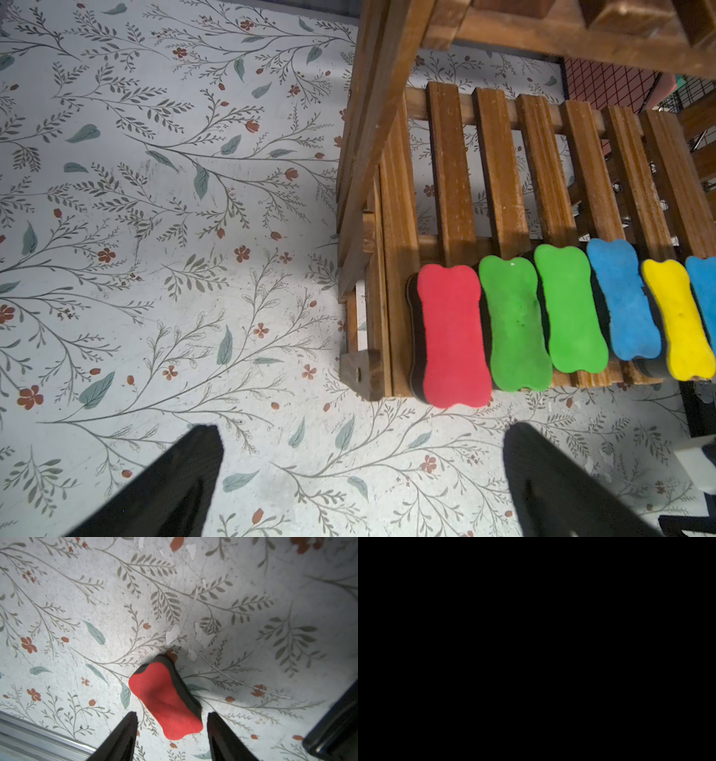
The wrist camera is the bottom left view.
**Question:** From where this photo was taken, how far away is the red eraser at (164, 699)? Use meters. Return JSON.
**Answer:** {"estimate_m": 0.102}

**Question:** sideways and vertical correction to aim the gripper at the red eraser at (164, 699)? Use meters. Return JSON. Use signs: + is left and down.
**Answer:** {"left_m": 0.008, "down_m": -0.006}

